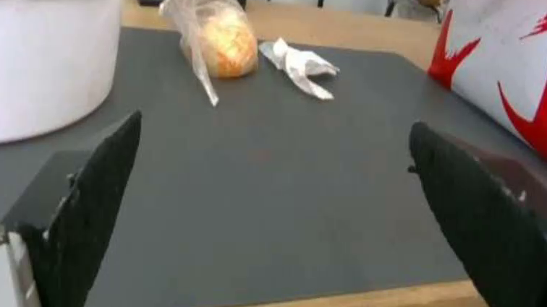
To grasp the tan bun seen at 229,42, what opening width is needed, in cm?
6.1 cm
